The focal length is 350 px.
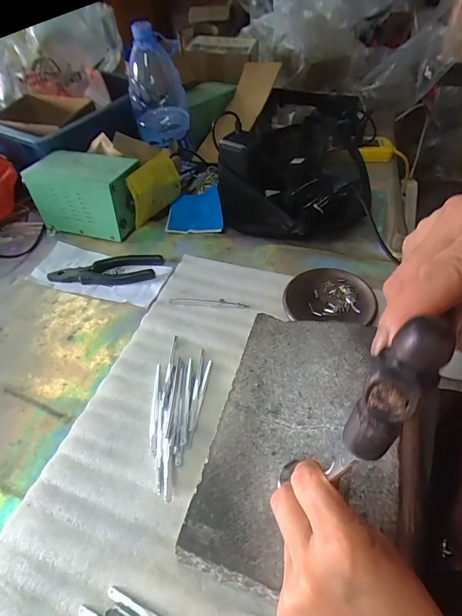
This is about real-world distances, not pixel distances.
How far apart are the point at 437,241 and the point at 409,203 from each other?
980 millimetres

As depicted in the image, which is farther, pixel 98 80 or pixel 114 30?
pixel 114 30

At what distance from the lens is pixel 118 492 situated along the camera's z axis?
331 millimetres

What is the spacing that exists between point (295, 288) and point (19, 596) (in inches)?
16.13

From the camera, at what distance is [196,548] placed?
25.1cm

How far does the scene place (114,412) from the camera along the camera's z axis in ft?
1.257

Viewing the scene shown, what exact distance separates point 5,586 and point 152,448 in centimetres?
15.2

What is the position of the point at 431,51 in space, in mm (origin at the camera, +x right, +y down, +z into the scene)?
(406, -521, 714)

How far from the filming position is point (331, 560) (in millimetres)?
170

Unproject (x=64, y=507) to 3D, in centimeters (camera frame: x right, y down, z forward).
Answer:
(-15.2, 18.3, 32.3)

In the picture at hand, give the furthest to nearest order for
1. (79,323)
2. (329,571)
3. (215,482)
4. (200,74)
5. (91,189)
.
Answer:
(200,74) → (91,189) → (79,323) → (215,482) → (329,571)

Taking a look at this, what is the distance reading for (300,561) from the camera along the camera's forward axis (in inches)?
7.01

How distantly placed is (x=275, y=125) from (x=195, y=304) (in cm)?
48.6

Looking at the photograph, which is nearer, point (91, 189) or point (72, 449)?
point (72, 449)

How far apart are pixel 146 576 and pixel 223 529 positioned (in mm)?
91

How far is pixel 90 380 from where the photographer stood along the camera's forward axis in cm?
41.8

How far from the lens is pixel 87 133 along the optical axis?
2.717ft

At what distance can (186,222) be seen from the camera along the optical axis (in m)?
0.584

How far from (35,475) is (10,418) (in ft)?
0.262

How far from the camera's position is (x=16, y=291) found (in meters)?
0.524

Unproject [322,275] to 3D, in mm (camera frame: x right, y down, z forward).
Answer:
(126, -44, 484)

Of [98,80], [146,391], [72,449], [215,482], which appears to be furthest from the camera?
[98,80]

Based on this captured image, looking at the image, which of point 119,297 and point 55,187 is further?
point 55,187
